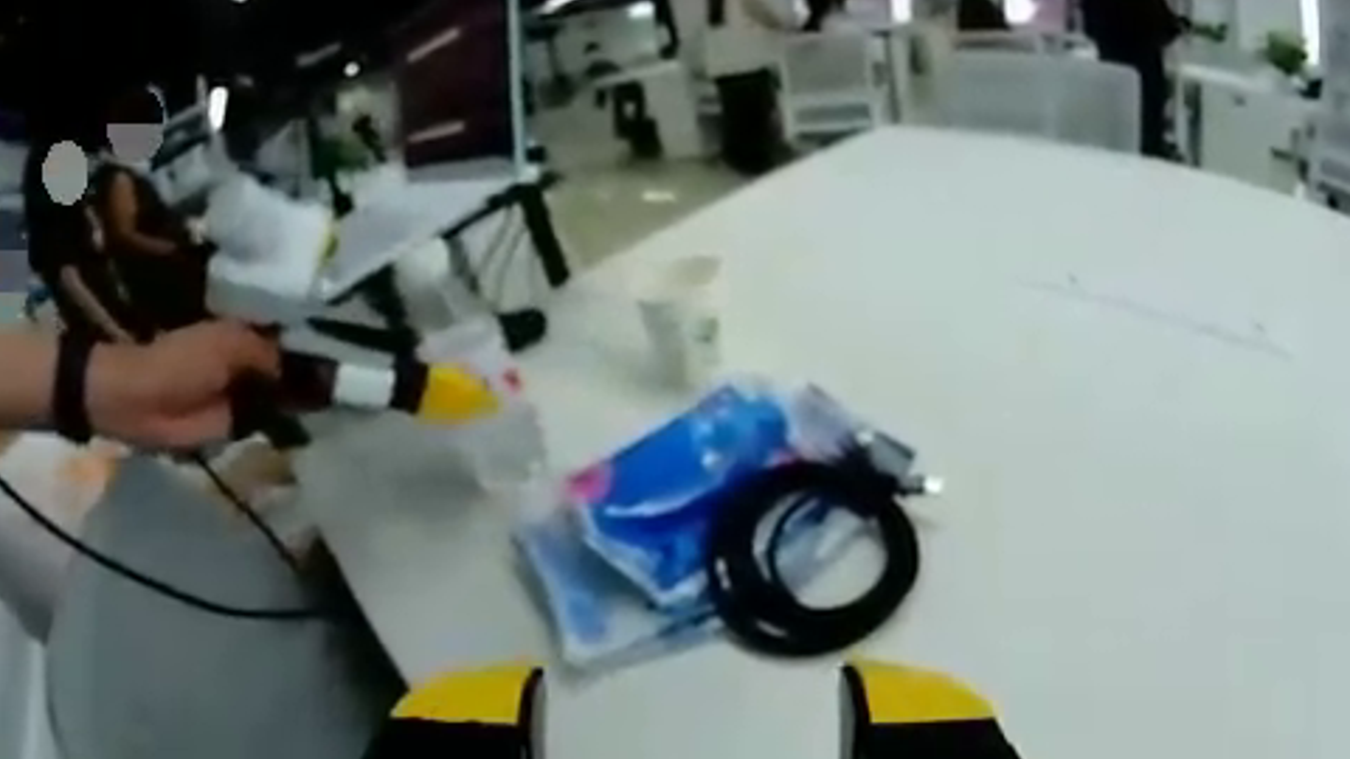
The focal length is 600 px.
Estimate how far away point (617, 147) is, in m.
4.375
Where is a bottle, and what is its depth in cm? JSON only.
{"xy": [454, 321], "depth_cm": 33.2}
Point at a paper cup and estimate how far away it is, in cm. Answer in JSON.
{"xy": [690, 299], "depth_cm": 39.8}
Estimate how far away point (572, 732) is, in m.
0.241
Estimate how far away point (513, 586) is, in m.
0.322
